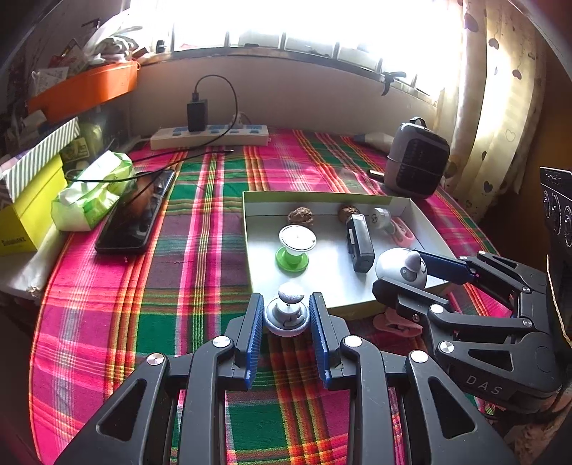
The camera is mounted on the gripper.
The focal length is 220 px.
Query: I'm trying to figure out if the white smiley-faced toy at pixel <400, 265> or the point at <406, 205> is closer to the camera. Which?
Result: white smiley-faced toy at pixel <400, 265>
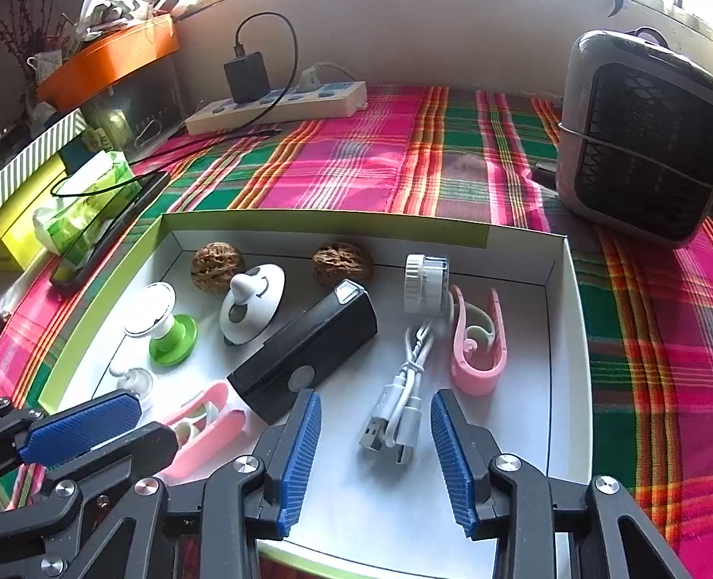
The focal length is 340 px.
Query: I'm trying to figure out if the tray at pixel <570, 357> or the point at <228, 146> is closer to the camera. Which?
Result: tray at pixel <570, 357>
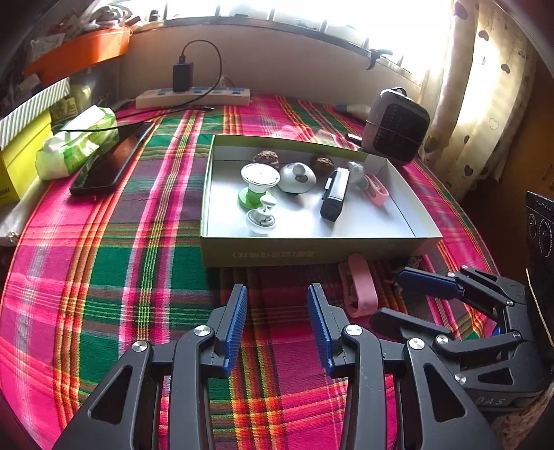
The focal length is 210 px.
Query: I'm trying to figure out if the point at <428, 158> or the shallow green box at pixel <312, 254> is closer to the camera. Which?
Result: shallow green box at pixel <312, 254>
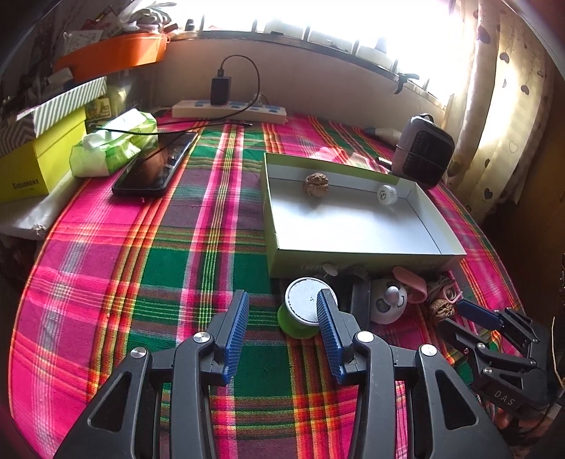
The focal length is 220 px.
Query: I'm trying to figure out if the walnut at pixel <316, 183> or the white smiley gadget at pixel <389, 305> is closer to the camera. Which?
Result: white smiley gadget
